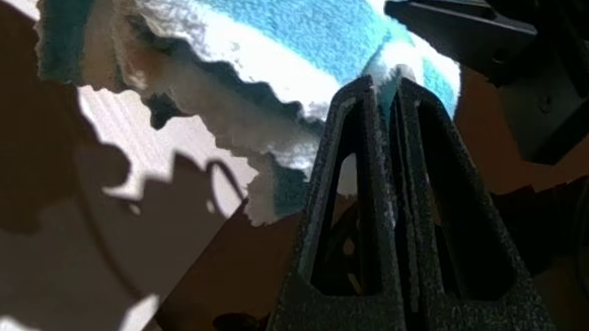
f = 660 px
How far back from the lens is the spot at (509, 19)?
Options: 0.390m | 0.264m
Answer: 0.264m
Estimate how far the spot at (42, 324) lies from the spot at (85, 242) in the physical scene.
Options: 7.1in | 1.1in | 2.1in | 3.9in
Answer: 2.1in
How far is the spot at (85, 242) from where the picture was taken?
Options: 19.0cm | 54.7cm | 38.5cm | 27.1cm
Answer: 38.5cm
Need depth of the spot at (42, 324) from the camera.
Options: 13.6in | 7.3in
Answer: 13.6in
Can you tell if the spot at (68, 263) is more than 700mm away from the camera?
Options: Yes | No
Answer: No
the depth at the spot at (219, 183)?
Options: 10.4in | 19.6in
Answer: 19.6in
